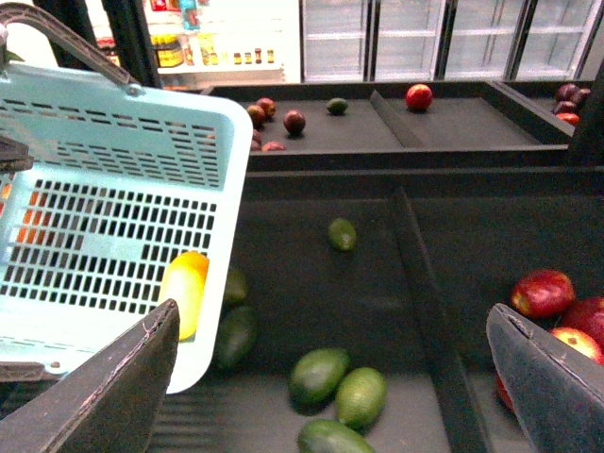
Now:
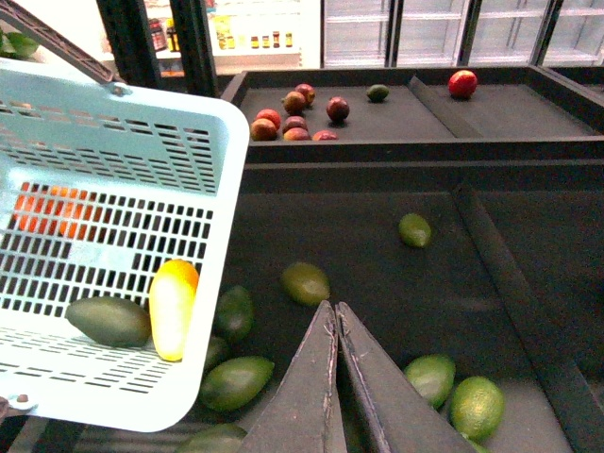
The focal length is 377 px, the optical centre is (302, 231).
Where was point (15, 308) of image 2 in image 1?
[32, 296]
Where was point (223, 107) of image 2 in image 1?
[228, 105]
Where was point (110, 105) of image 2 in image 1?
[125, 104]
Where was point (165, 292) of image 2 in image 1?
[177, 278]
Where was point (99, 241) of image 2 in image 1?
[110, 233]
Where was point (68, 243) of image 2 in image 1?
[80, 236]
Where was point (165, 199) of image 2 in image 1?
[171, 194]
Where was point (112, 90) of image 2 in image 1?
[128, 91]
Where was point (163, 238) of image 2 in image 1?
[170, 230]
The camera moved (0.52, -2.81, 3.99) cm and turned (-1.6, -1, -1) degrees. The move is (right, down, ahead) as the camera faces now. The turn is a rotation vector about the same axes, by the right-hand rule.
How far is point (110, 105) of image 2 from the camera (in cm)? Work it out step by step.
In image 1: (125, 104)
Lens distortion: small
Without the rotation = (125, 104) rotated by (1.6, 1, 1) degrees = (134, 90)
Parallax in x = 134 - 110 = 24 px
Pixels from centre = 134 - 302 = -168 px
Depth = (focal length · move right - pixels from centre · move ahead) / parallax = (377 · 0.52 - (-168) · 3.99) / 24 = (196.04 - (-670.32)) / 24 = 866.36 / 24 = 36.1 cm
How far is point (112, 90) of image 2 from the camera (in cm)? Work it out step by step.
In image 1: (128, 91)
Lens distortion: small
Without the rotation = (128, 91) rotated by (1.6, 1, 1) degrees = (137, 77)
Parallax in x = 137 - 112 = 25 px
Pixels from centre = 137 - 302 = -165 px
Depth = (focal length · move right - pixels from centre · move ahead) / parallax = (377 · 0.52 - (-165) · 3.99) / 25 = (196.04 - (-658.35)) / 25 = 854.39 / 25 = 34.2 cm
